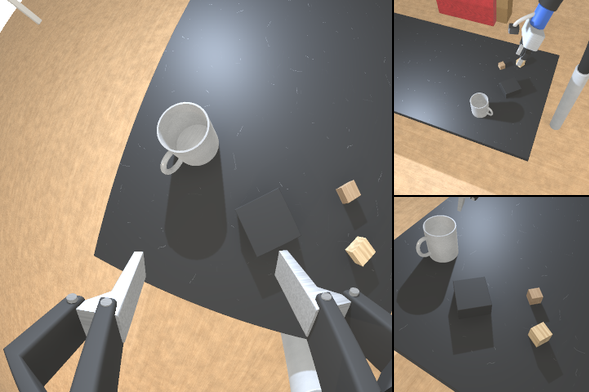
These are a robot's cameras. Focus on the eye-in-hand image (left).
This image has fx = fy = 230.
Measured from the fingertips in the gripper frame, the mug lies 1.0 inches left, 2.6 inches up and 13.9 inches forward.
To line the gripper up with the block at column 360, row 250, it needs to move 10.8 inches right.
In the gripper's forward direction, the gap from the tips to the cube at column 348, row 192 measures 8.6 inches.
